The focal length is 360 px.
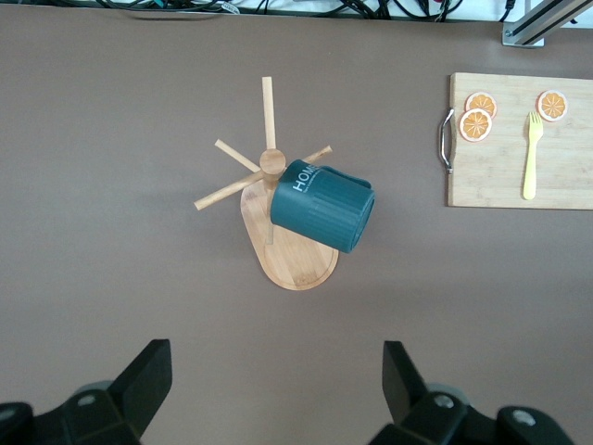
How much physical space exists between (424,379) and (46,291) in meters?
0.678

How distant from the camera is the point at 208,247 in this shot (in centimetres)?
61.8

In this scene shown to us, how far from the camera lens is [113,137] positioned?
60.1cm

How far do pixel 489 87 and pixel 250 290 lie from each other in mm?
559

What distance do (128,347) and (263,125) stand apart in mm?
445

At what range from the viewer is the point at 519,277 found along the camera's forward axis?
66.9 centimetres

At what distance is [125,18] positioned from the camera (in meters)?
0.599

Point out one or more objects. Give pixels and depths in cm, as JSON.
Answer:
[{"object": "cup", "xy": [323, 207], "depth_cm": 37.7}]

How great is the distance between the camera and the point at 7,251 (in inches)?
23.16

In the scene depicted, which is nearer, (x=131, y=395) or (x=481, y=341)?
(x=131, y=395)

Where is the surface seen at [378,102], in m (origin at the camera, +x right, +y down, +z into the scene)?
(0.141, -0.221, 0.639)

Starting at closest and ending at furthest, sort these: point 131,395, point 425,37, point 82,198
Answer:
point 131,395 < point 82,198 < point 425,37

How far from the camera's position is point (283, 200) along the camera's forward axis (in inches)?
15.22

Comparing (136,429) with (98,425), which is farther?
(136,429)

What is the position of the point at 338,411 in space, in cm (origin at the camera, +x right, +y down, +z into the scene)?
(7.1, 33.2, 64.3)

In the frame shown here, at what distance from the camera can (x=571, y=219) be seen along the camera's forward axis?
26.64 inches

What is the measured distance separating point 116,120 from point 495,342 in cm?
78.4

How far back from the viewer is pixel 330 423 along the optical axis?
25.28 inches
